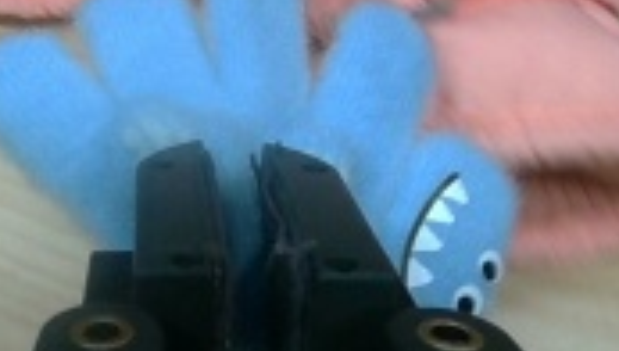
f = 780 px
**what is distance of the surface at (x=617, y=94) to the camera
[meters] Leave out the unit.**
0.178

**closer to camera: the surface at (x=463, y=55) or the blue knitted glove at (x=202, y=80)?**
blue knitted glove at (x=202, y=80)

**If I'm looking through this camera, how far away is the surface at (x=431, y=34)? [meters] Leave out the unit.**
0.184

**At what distance from the camera does the surface at (x=588, y=55) appear? [meters] Leave out the unit.**
0.182

**how far between the blue knitted glove at (x=202, y=80) and the surface at (x=534, y=73)
[meters] Leave out the unit.**
0.098

